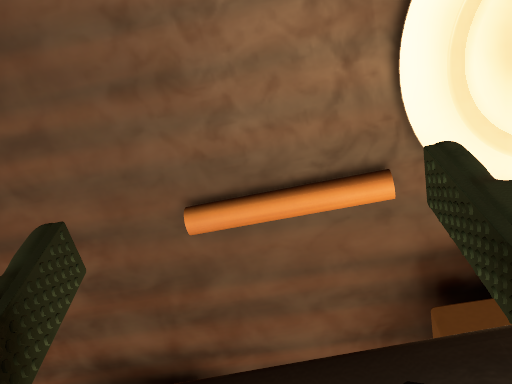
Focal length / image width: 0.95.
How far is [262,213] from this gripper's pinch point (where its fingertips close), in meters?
0.266

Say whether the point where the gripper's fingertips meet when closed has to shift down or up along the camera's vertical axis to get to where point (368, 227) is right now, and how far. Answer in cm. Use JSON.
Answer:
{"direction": "down", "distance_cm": 2.7}

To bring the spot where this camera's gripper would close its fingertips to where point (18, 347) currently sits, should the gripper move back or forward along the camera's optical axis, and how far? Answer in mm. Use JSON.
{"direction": "back", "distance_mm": 35}

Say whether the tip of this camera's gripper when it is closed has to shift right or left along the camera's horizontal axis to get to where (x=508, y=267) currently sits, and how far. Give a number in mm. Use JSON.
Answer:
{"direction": "right", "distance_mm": 53}

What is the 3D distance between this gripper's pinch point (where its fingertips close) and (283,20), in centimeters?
25.6

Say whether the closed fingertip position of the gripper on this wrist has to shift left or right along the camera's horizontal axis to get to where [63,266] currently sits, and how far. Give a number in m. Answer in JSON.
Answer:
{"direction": "left", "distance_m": 0.054}

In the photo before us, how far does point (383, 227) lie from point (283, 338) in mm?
166

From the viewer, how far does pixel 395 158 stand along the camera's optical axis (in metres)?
0.418

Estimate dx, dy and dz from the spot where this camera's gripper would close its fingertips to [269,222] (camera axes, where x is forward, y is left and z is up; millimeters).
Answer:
(300, -16, -22)

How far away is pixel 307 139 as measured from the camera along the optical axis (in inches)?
16.24

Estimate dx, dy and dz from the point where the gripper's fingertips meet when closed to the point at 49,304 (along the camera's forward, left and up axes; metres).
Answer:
(-0.018, 0.053, -0.025)

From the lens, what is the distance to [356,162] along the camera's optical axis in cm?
42.1

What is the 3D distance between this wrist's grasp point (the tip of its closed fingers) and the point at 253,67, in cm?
25.6

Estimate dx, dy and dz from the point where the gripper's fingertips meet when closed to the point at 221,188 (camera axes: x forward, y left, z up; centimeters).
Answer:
(28.5, 2.7, 0.9)

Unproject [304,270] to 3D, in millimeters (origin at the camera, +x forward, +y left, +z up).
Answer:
(476, -47, -76)

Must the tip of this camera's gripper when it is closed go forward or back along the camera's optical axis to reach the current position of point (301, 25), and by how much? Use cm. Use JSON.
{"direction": "forward", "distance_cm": 21.7}

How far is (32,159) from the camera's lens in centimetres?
43.1

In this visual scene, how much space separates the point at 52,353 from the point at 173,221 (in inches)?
9.00

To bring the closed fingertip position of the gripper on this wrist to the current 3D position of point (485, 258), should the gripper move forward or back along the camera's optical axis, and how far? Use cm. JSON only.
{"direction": "back", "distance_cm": 4.3}

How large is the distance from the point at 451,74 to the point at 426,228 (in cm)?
14.5
